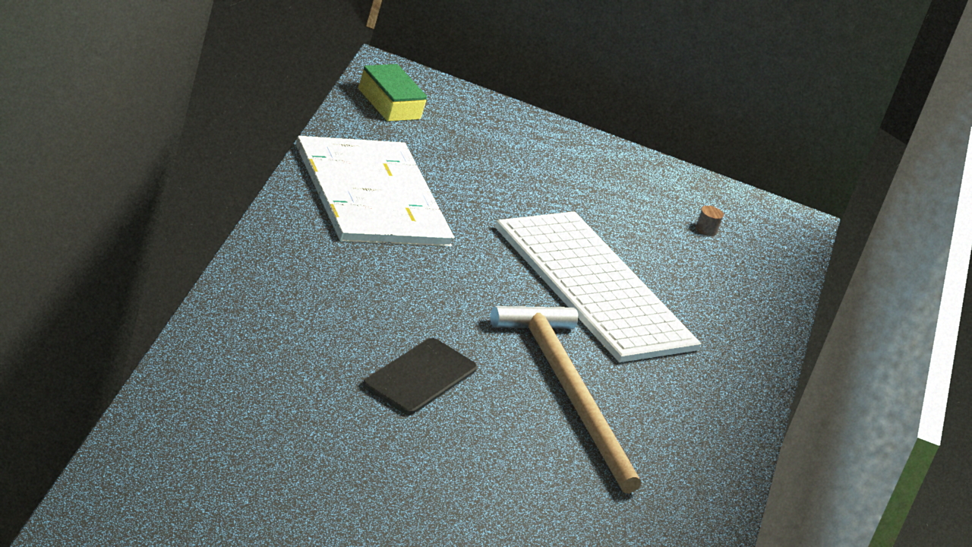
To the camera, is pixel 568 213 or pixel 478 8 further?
pixel 478 8

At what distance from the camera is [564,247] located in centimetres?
335.2

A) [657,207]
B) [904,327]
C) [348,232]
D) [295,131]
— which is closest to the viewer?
[904,327]

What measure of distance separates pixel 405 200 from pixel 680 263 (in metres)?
0.388

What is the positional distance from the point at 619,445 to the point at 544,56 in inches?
37.55

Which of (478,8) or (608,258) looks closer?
(608,258)

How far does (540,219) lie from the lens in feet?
11.140

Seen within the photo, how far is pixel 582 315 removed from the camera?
323.9 centimetres

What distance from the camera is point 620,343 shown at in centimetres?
319.5

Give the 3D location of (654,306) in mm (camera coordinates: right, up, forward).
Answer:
(218, -43, 3290)

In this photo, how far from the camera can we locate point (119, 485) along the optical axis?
2.726 meters

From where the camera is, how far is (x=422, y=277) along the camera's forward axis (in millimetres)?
3229

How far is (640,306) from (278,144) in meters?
2.052

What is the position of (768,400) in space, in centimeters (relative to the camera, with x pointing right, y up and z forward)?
(35.6, -16.1, 321.0)

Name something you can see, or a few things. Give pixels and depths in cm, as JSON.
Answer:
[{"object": "keyboard", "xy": [598, 286], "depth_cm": 329.3}, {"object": "book", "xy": [373, 191], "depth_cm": 334.4}]

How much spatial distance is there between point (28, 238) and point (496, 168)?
0.677m

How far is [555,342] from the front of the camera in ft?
10.305

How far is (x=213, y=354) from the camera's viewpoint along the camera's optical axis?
9.742 ft
